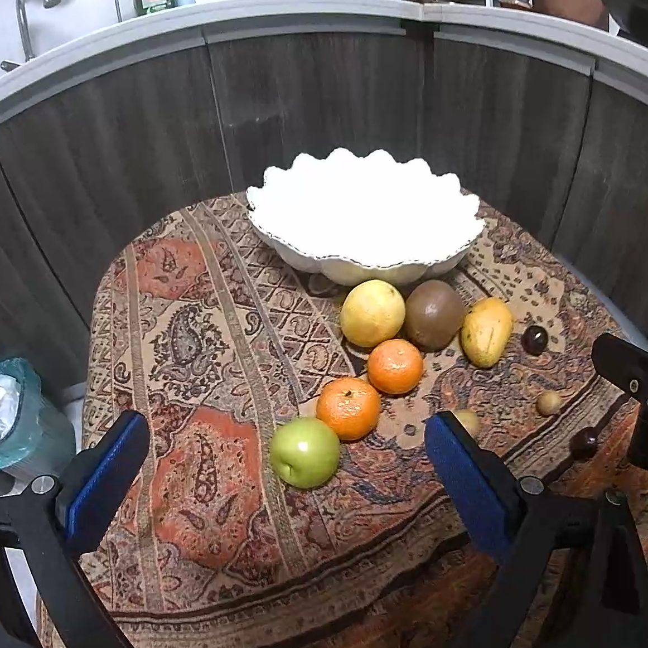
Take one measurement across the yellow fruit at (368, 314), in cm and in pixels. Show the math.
True size ≈ 6.0 cm
Opposite edges: (340, 328), (402, 298)
Size in the image = √((402 - 340)² + (328 - 298)²) = 69 px
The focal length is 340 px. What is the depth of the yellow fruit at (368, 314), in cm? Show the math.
Distance = focal length × true size / size in the image = 340 × 6.0 / 69 = 29.6 cm
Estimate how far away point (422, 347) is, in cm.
29.9
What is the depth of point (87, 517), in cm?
6.2
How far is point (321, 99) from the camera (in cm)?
54.7
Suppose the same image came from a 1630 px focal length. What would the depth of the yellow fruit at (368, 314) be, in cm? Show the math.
Distance = focal length × true size / size in the image = 1630 × 6.0 / 69 = 141.7 cm
